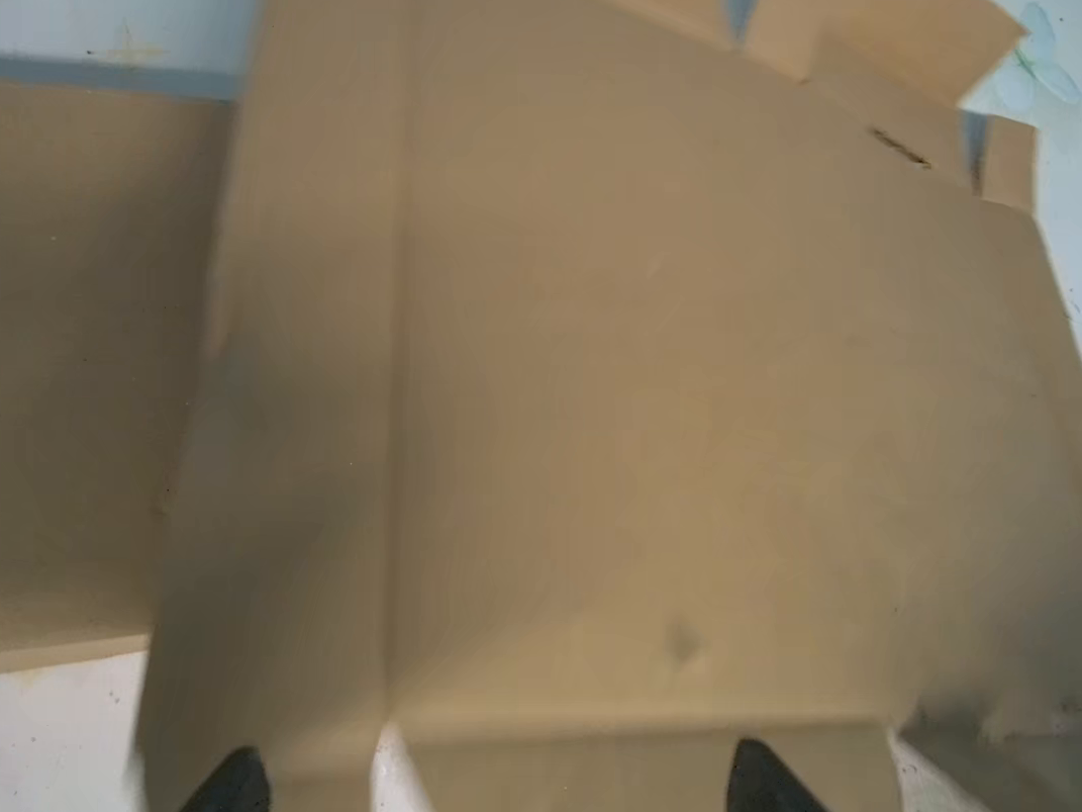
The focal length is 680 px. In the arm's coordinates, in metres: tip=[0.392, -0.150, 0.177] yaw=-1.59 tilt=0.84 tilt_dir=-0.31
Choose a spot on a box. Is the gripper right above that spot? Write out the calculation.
Box: at (651, 348)
Where the gripper would land: (384, 714)
Error right in the image: about 0.084 m
Error up in the image: about 0.099 m
Image right, in the arm's axes = (cos(yaw), sin(yaw)) = (cos(-1.59), sin(-1.59)) = (-0.019, -1.000)
Image up, in the arm's axes = (-sin(yaw), cos(yaw)) = (1.000, -0.019)
Move = error right * image right + error up * image up = 0.084 * (-0.019, -1.000) + 0.099 * (1.000, -0.019) = (0.097, -0.086) m
Target = tip + move = (0.392, -0.150) + (0.097, -0.086) = (0.489, -0.236) m
Length of the move = sqrt(0.097^2 + (-0.086)^2) = 0.130 m
Lined up (within 0.02 m)? 0.130 >= 0.02, so no
